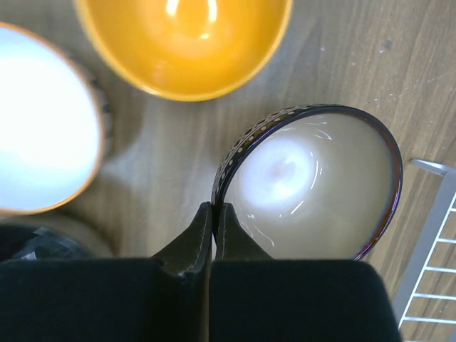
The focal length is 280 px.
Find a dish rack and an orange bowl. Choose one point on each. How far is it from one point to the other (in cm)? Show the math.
Dish rack: pixel (444, 208), depth ≈ 20.2 cm
Orange bowl: pixel (182, 50), depth ≈ 18.7 cm
Offset across the image ≈ 21.7 cm
Depth offset = 20.2 - 18.7 = 1.5 cm
Total distance = sqrt(offset across the image^2 + depth offset^2) = sqrt(21.7^2 + 1.5^2) = 21.8 cm
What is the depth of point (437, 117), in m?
0.235
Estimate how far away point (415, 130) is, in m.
0.237
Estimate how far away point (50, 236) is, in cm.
17.7
